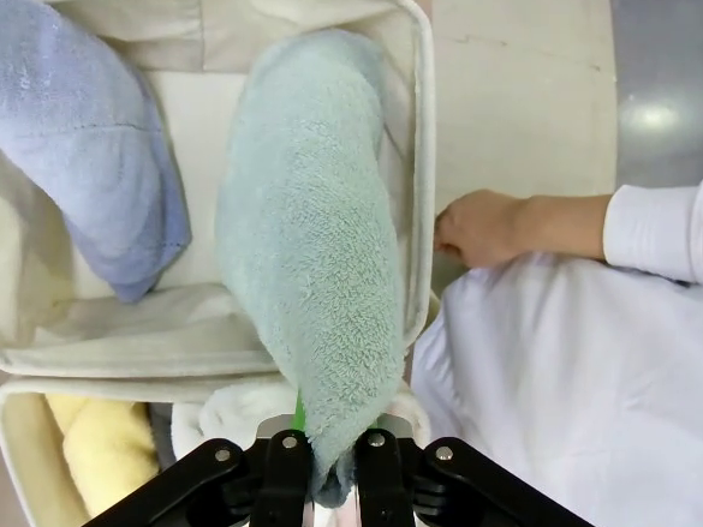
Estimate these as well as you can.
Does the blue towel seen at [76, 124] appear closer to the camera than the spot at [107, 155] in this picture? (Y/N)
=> Y.
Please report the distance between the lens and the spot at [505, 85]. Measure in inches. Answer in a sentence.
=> From the viewpoint of this photo, the spot at [505, 85] is 49.0 inches away.
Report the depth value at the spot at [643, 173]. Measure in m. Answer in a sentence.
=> Seen from the camera, the spot at [643, 173] lies at a depth of 1.421 metres.
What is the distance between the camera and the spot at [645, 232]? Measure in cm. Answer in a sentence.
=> The estimated depth of the spot at [645, 232] from the camera is 27.9 centimetres.
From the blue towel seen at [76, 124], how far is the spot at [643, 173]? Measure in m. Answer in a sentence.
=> The estimated distance from the spot at [643, 173] to the blue towel seen at [76, 124] is 1.810 metres.
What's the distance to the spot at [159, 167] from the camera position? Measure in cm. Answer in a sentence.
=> The depth of the spot at [159, 167] is 28.0 centimetres.
